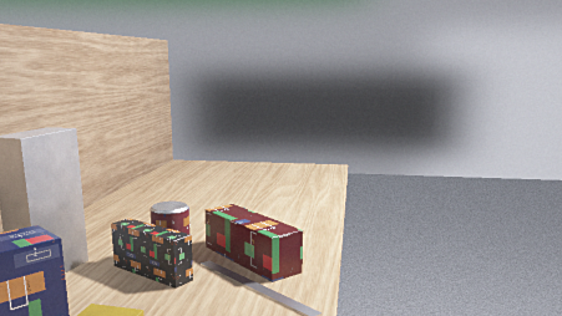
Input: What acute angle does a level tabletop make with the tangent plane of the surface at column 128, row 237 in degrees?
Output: 89°
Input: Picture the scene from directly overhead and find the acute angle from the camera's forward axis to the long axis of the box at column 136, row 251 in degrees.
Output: 56°
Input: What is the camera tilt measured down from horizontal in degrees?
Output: 10°
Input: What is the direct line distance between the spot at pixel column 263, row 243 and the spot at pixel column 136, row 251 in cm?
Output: 22.9 cm
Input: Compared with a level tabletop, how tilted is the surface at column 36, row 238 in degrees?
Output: 2°
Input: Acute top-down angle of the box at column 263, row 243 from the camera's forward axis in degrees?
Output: 40°
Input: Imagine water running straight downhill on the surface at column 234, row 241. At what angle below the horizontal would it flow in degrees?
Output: 90°
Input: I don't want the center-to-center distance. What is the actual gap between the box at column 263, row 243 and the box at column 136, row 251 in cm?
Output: 10.7 cm
